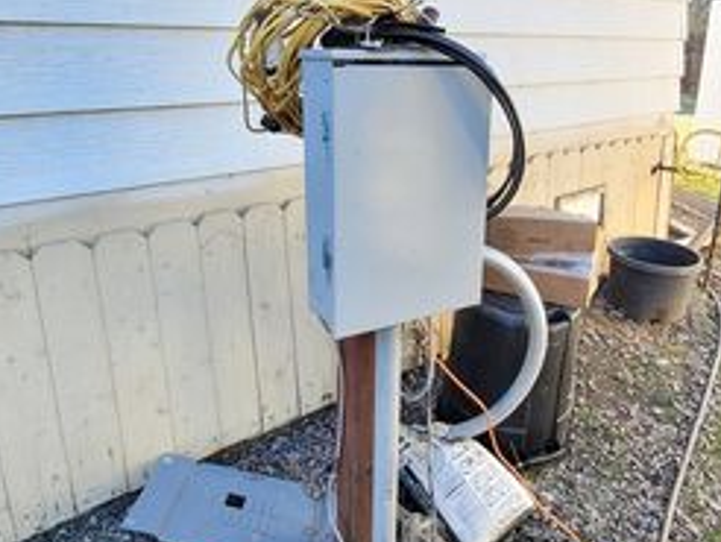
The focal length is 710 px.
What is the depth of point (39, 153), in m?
1.745
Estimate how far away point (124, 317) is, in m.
1.943
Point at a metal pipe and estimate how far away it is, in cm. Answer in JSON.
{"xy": [385, 461], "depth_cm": 151.6}
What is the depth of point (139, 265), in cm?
194.7
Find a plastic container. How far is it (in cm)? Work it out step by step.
Location: (499, 367)
Edges: (482, 297), (546, 458)
Span in the image = √((546 - 482)² + (458 - 297)²) = 173 px
True span ≈ 54.2 cm
Distance from the camera = focal length · true span / span in the image = 710 · 54.2 / 173 = 222.4 cm
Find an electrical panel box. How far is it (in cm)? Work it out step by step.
Location: (394, 186)
Edges: (391, 326), (394, 51)
Span in the image = √((394 - 391)² + (326 - 51)²) = 275 px
True span ≈ 50.8 cm
Distance from the camera = focal length · true span / span in the image = 710 · 50.8 / 275 = 131.2 cm
